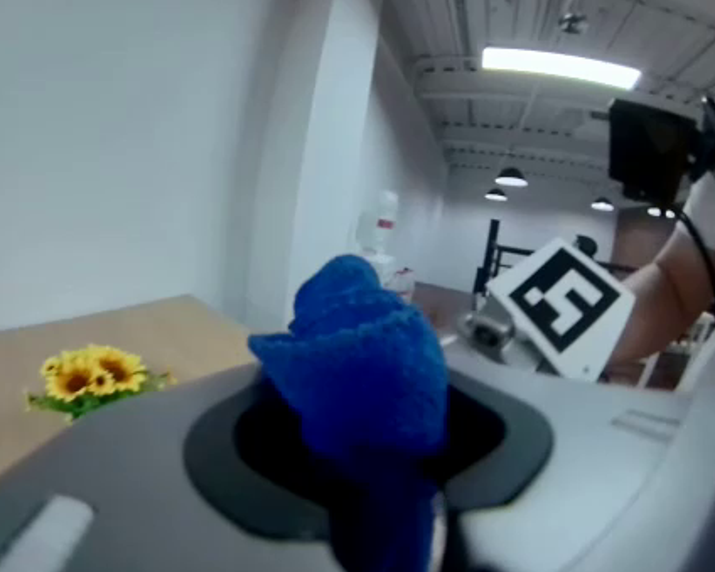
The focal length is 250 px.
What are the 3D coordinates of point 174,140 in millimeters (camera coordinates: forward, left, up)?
(630, 610, 449)

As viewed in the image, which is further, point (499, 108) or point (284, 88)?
point (499, 108)

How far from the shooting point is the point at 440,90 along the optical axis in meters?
2.36

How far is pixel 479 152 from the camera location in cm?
448.5

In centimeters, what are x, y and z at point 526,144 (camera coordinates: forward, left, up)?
(347.9, -298.6, 229.2)

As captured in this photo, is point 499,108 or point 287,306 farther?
point 499,108

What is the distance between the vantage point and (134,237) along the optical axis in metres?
0.63

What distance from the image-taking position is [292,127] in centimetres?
90.0

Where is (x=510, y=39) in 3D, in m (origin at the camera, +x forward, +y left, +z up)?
(1.424, -1.454, 2.132)

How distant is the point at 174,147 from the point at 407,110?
2.69 meters

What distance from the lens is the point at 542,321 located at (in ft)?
0.43

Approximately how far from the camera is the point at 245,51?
0.68 m

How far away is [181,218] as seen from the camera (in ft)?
2.49

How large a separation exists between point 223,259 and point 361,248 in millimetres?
933

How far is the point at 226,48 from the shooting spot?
24.23 inches

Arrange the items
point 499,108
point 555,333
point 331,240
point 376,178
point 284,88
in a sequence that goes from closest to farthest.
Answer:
point 555,333 < point 284,88 < point 331,240 < point 376,178 < point 499,108

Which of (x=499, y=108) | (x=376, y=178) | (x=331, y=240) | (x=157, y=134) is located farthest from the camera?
(x=499, y=108)

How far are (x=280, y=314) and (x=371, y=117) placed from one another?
69.88 inches

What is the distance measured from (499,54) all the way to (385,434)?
2.11 meters

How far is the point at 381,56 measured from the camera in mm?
1590

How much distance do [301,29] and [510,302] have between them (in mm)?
1375

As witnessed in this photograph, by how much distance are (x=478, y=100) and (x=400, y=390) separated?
4.20 metres
